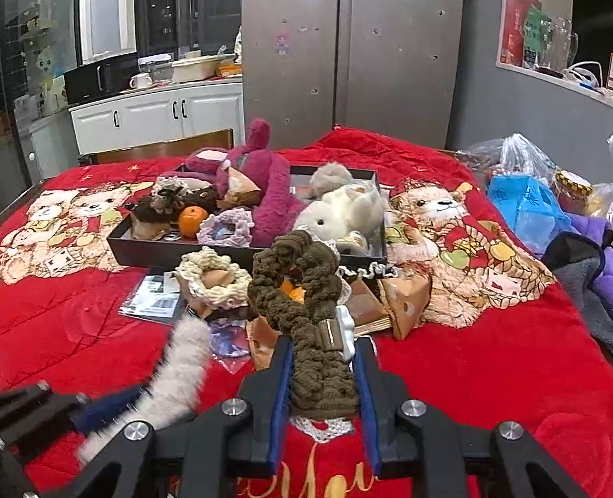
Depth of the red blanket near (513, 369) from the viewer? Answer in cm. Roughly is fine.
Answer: 22 centimeters
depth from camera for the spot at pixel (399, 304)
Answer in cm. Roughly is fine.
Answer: 26 centimeters
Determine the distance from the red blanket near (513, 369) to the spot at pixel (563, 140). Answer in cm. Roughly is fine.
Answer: 72 centimeters
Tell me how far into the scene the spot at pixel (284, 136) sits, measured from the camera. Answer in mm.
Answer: 1348 millimeters
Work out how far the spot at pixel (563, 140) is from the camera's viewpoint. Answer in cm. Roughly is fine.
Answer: 60 centimeters
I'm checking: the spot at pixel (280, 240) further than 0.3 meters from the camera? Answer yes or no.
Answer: No
